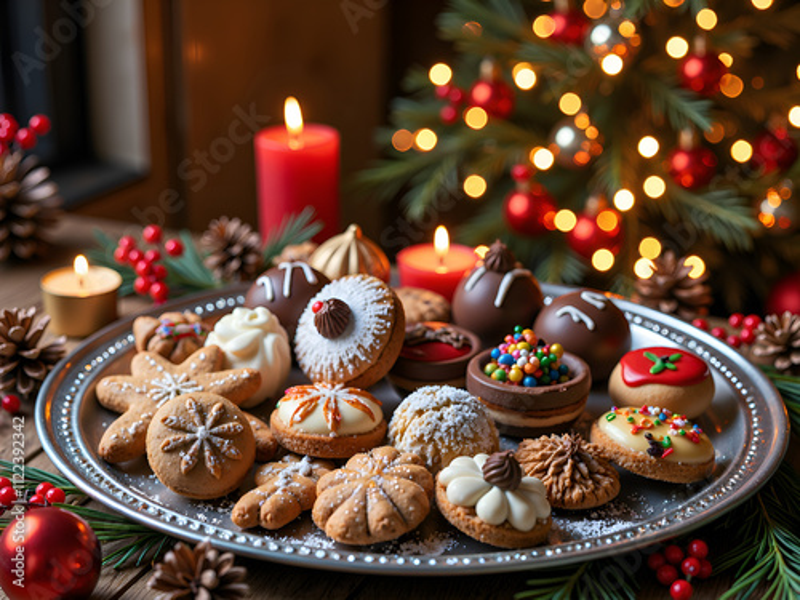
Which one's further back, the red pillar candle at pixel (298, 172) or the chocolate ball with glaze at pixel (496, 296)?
The red pillar candle.

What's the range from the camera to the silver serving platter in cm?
63.0 centimeters.

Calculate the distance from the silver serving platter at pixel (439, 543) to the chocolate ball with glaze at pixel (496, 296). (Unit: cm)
20.1 centimeters.

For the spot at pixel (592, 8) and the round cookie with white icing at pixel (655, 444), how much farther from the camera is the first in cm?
47.5 centimeters.

